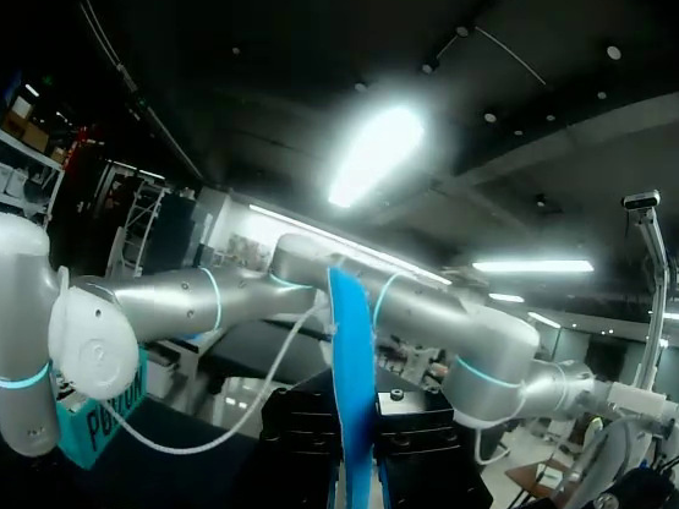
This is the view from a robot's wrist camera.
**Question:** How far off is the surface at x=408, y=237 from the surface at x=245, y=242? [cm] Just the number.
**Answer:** 396

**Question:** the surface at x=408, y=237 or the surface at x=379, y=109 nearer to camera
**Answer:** surface at x=379, y=109

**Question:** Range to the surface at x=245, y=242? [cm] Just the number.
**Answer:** 610

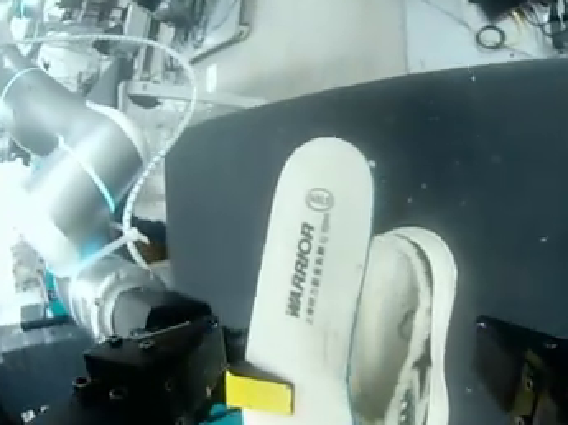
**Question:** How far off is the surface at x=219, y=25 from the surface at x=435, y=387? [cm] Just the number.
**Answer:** 198

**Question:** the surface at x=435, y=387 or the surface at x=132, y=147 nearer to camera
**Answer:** surface at x=435, y=387

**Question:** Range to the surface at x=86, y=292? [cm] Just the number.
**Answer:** 29

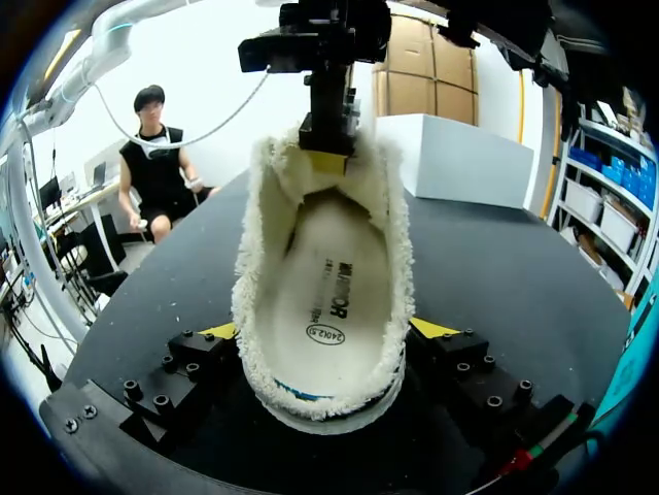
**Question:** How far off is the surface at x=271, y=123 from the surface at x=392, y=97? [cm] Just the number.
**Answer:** 84

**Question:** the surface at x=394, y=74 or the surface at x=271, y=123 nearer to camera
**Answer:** surface at x=394, y=74

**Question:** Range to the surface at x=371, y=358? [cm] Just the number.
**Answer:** 8

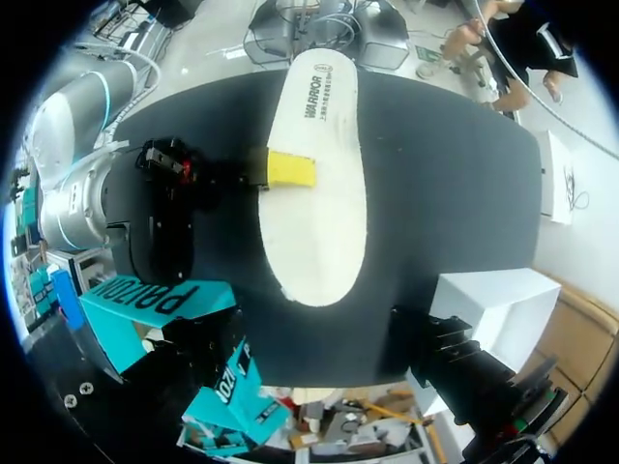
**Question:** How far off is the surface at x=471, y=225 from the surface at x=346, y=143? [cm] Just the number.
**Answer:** 33

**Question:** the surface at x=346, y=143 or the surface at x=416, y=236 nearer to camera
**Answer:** surface at x=346, y=143

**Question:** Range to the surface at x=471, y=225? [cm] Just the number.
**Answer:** 32

